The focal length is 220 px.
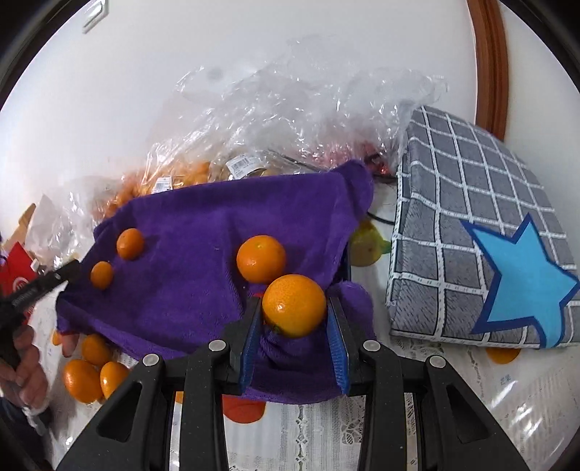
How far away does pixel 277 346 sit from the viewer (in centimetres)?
12.5

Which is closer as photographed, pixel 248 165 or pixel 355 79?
pixel 355 79

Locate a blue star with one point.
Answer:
(522, 283)

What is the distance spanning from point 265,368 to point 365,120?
0.250m

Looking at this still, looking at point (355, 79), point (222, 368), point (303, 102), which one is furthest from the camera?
point (303, 102)

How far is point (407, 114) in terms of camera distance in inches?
7.60

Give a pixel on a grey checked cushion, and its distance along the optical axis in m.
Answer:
(471, 203), 0.172 m

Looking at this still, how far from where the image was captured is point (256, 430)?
103mm

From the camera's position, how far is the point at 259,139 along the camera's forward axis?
283mm

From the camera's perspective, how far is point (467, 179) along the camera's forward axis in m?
0.184

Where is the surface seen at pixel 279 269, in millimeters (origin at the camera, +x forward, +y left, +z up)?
(169, 11, -17)

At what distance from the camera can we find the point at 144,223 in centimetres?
28.2

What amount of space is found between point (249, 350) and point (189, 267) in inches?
6.09

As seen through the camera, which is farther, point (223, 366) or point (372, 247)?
point (372, 247)

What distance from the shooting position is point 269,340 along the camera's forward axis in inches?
5.05

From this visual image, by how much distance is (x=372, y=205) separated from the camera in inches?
9.34

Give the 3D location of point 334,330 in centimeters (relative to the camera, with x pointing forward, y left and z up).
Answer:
(9.3, -1.8, -3.7)

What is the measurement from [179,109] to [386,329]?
17.35 inches

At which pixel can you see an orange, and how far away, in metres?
(294, 305), 0.104 metres

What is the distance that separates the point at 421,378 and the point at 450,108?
1.594ft
